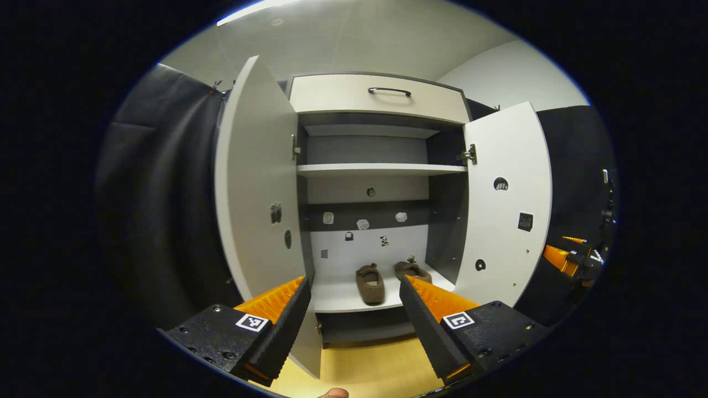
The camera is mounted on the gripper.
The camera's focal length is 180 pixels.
Prompt: Depth reading at point [392, 99], in cm? Leave out the unit.
Response: 36.3

Prompt: Tell me which of point [346, 108] and point [281, 182] is more distant from the lens.
Response: point [346, 108]

Prompt: As seen in the photo, which lies farther from the camera: point [262, 257] or point [274, 177]?
Response: point [274, 177]

Prompt: which of point [313, 255] and point [275, 310] does the camera see from farther away
Response: point [313, 255]

Prompt: Find the real distance, not the image one, between point [346, 108] and point [313, 255]. Report lengths in cm. Leave out the unit.
Response: 58.9

